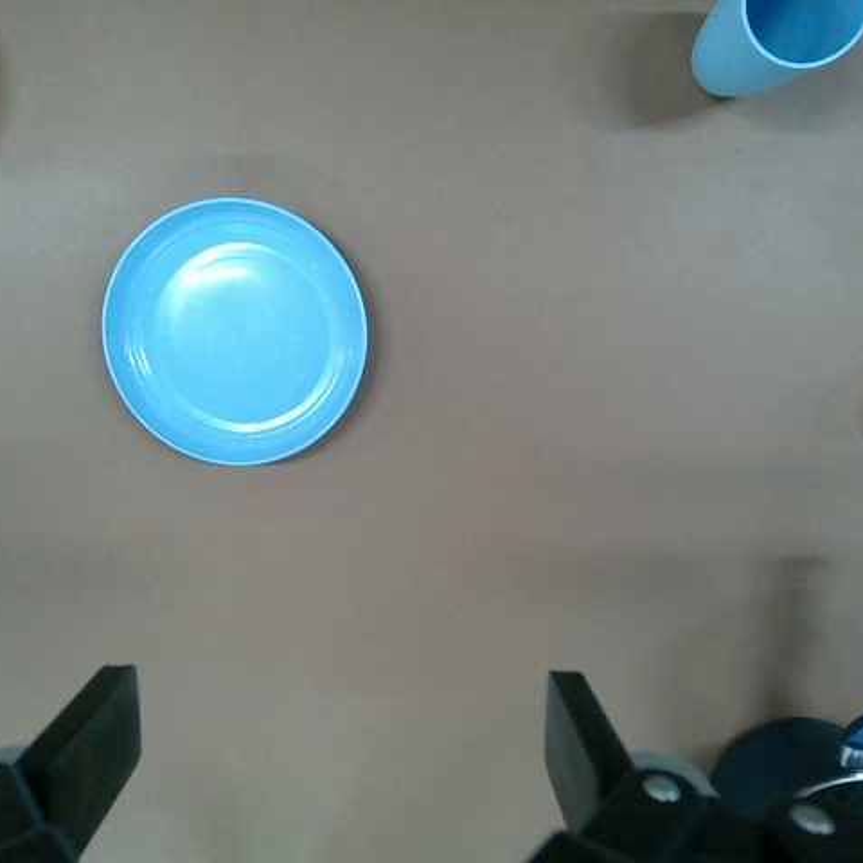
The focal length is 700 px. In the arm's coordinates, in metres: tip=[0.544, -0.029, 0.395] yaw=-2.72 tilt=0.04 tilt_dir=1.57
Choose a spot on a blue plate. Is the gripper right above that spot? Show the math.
Blue plate: at (234, 331)
Spot straight below the gripper: (385, 431)
Error right in the picture ≈ -0.116 m
Error up in the picture ≈ 0.081 m
Picture right, in the arm's axes = (cos(yaw), sin(yaw)) = (cos(-2.72), sin(-2.72)) = (-0.912, -0.409)
Picture up, in the arm's axes = (-sin(yaw), cos(yaw)) = (0.409, -0.912)
Move = error right × picture right + error up × picture up = -0.116 × (-0.912, -0.409) + 0.081 × (0.409, -0.912) = (0.139, -0.026) m
New position = tip + move = (0.544, -0.029) + (0.139, -0.026) = (0.683, -0.055) m
Length of the move = √(0.139² + (-0.026)²) = 0.141 m
Lined up (within 0.02 m)? 0.141 ≥ 0.02, so no
